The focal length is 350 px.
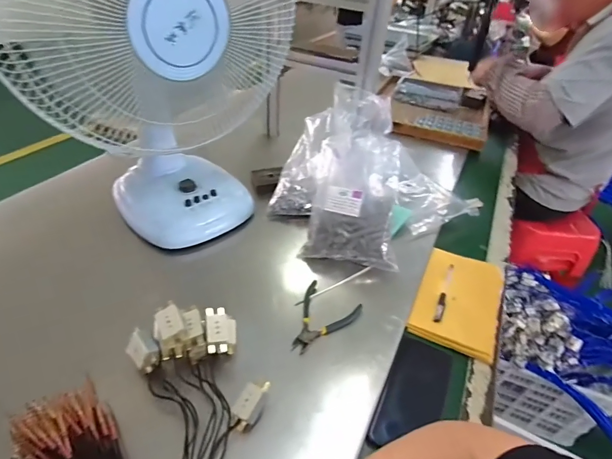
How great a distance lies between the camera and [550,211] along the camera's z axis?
4.119 feet

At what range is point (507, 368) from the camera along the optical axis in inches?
42.10

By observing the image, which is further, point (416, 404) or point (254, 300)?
point (254, 300)

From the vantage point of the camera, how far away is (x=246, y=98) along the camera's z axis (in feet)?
2.086

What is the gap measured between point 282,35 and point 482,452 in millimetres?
627

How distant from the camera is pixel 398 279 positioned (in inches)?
24.78

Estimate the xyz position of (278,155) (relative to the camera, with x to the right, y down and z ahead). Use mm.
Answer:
(-86, -235, 1118)

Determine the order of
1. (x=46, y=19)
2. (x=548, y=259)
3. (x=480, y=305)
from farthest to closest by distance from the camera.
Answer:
(x=548, y=259) → (x=480, y=305) → (x=46, y=19)

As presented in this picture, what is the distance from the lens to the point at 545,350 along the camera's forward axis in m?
1.031

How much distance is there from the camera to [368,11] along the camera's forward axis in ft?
2.413

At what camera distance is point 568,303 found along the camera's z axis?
3.529ft

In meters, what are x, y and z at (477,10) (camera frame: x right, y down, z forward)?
(1.007, -1.283, 2.063)

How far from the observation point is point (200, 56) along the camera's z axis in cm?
48.8

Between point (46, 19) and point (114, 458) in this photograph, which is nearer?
point (114, 458)

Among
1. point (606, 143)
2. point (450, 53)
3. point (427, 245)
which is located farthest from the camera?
point (450, 53)

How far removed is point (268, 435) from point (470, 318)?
36.7cm

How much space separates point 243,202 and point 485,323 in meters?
0.500

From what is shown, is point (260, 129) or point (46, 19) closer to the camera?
point (46, 19)

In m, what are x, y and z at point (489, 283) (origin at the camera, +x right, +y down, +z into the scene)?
(0.330, 0.096, 0.632)

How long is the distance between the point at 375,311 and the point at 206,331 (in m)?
0.305

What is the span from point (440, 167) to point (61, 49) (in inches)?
34.76

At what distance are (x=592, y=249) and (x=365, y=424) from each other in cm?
137.5

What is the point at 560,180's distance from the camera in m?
1.159
